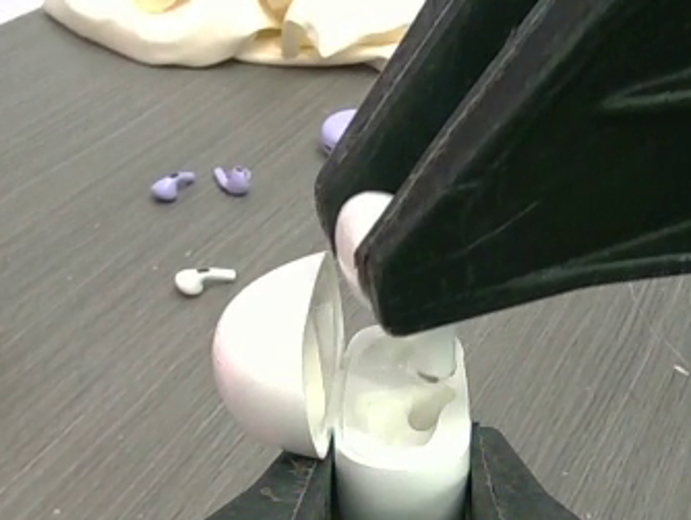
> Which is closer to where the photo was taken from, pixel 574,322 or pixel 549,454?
Pixel 549,454.
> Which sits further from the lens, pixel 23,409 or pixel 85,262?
Pixel 85,262 sits farther back.
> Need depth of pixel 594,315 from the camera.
Looks like 0.436 m.
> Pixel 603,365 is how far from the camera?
Looks like 0.407 m.
